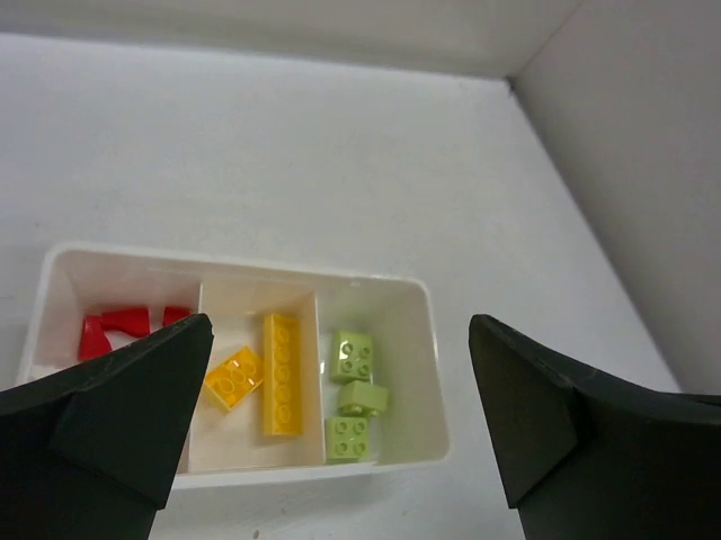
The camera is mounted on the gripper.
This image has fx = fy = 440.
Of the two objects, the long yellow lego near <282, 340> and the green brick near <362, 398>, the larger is the long yellow lego.
